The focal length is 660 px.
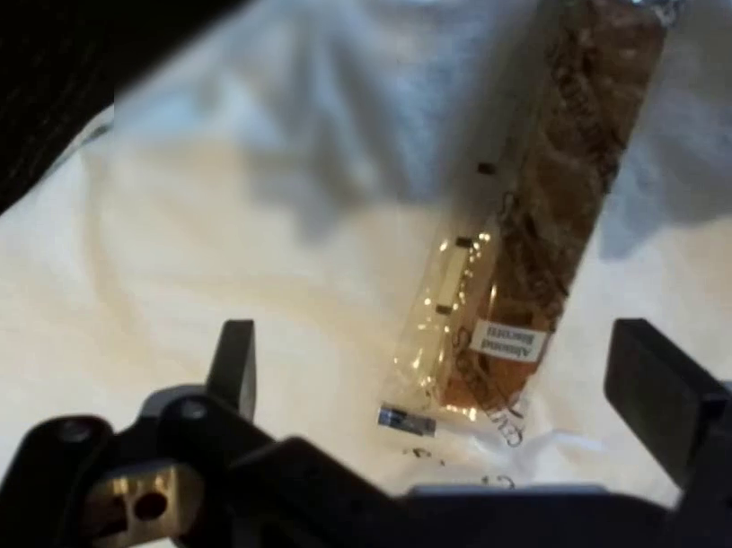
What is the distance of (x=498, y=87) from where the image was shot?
7.11 inches

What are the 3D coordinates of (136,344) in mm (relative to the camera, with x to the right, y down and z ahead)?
(-78, 24, 218)

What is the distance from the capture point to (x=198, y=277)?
210 mm

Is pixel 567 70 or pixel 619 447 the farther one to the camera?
pixel 619 447

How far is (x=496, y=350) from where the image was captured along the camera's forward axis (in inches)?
7.92

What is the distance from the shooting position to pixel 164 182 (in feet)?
0.64

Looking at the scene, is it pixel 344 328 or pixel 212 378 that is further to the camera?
pixel 344 328

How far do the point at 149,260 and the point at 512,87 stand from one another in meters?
0.12

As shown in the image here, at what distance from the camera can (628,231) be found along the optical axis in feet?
0.66

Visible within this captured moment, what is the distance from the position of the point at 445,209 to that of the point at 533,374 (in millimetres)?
58

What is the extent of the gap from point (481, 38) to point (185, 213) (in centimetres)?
10.0

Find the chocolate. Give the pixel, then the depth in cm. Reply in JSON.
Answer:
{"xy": [568, 158], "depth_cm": 18.0}

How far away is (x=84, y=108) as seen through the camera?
209 mm

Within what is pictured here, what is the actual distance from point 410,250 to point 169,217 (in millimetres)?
76

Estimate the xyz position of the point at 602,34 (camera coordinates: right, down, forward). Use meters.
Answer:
(0.059, -0.061, 0.172)

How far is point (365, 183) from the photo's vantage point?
200mm

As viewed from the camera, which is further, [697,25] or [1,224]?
[1,224]

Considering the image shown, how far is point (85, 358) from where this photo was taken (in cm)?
21.9
